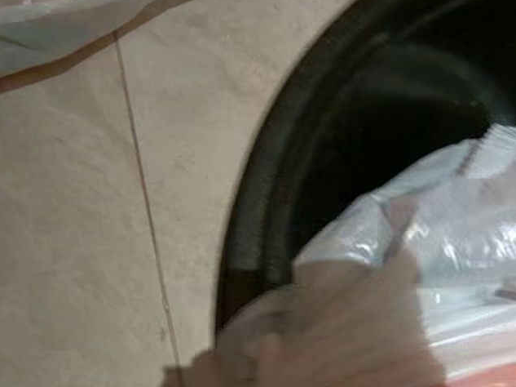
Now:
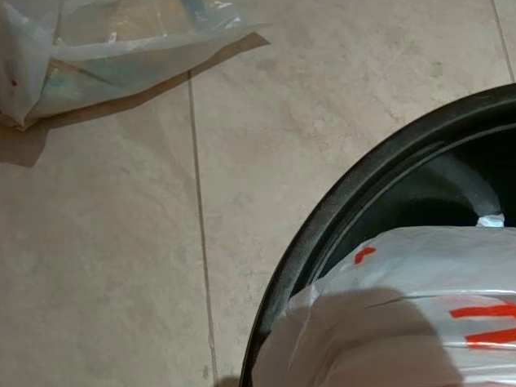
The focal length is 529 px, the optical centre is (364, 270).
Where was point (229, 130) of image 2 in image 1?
[163, 91]
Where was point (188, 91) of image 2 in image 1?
[117, 54]
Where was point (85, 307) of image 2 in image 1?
[33, 281]
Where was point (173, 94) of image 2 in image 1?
[100, 57]
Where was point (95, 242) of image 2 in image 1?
[36, 214]
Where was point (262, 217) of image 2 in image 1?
[204, 178]
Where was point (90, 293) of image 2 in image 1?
[36, 267]
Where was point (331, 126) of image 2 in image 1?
[267, 81]
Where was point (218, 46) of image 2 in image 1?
[142, 4]
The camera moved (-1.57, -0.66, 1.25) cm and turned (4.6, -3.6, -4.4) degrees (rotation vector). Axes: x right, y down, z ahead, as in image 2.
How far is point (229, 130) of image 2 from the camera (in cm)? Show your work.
Match in image 1: (163, 91)
Lens distortion: small
With the camera's turn undone = (163, 91) rotated by (-4.6, 3.6, 4.4) degrees = (216, 127)
Shift in x = 216 - 229 = -13 px
Pixels from centre = 216 - 364 = -148 px
Depth = (focal length * move right - pixels from centre * move ahead) / shift = (529 * (-1.57) - (-148) * 1.25) / (-13) = (-830.53 - (-185)) / (-13) = -645.53 / (-13) = 49.7 cm
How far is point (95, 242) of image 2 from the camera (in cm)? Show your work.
Match in image 1: (36, 214)
Lens distortion: small
With the camera's turn undone = (36, 214) rotated by (-4.6, 3.6, 4.4) degrees = (86, 235)
Shift in x = 86 - 95 = -9 px, too small to triangulate
Depth by eye: about 44.9 cm
